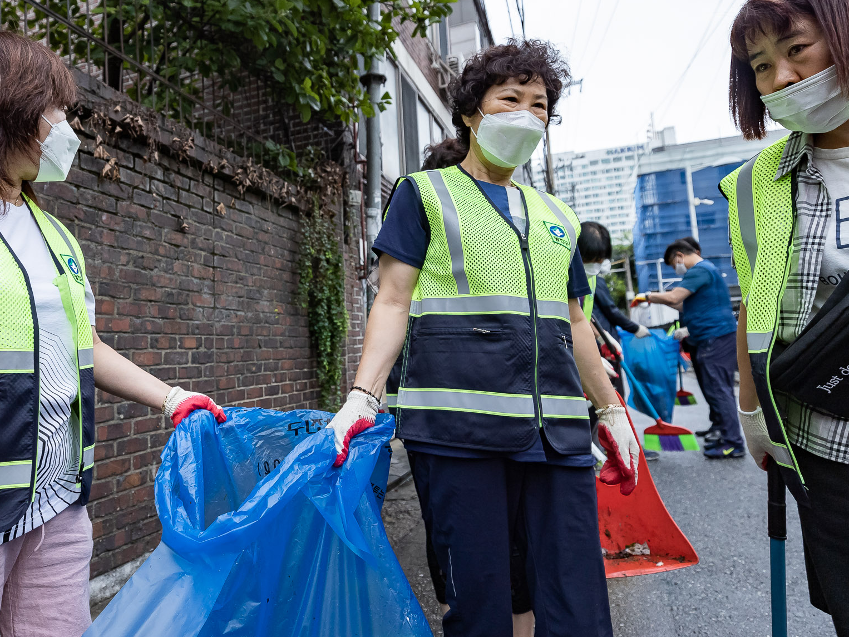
closer one? the blue trash bag near (651, 371) / the white face mask near (812, 103) The closer one is the white face mask.
By what amount is the spot at pixel (418, 235) deeper than the spot at pixel (844, 512)? (Unit: cm) About 33 cm further away.
Quick one: depth of the spot at pixel (478, 557)? (Unit: cm) I'd estimate 141 cm.
220 cm — is the spot at pixel (468, 553) closer than that to the camera? Yes.
